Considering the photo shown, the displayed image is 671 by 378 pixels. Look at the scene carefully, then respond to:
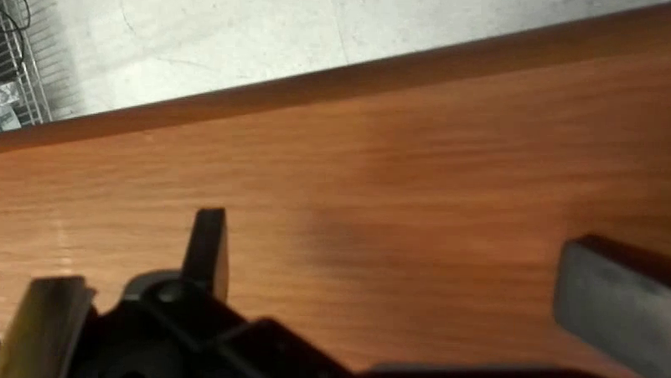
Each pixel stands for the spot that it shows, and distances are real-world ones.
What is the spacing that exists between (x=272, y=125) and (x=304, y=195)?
0.023m

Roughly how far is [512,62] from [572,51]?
13 millimetres

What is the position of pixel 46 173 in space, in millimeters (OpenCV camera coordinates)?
(-123, -7, 254)

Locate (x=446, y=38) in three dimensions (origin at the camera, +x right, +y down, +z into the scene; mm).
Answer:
(159, -219, 898)

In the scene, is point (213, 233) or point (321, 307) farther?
point (321, 307)

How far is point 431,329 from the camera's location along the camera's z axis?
17.8 cm

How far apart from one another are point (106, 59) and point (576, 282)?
1276 millimetres

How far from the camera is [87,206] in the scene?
0.244 m

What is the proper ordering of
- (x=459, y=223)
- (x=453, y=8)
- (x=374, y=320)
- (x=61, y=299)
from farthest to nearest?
(x=453, y=8) > (x=374, y=320) > (x=459, y=223) > (x=61, y=299)

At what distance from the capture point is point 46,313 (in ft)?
0.334

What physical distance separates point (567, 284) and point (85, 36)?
1.323m

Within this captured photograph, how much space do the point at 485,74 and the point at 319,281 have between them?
0.083 metres

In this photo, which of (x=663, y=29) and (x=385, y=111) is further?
(x=385, y=111)

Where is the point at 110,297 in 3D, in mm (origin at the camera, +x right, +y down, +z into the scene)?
(-93, 45, 251)

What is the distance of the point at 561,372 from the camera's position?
10.0cm

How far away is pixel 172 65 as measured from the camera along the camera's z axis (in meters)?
1.180

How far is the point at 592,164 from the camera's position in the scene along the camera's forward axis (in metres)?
0.142

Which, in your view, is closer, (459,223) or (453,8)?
(459,223)

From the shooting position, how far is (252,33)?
41.98 inches

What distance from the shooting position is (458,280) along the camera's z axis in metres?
0.168

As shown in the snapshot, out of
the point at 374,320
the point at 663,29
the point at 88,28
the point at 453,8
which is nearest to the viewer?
the point at 663,29

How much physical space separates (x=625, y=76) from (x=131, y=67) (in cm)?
122.6

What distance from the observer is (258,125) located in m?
0.187
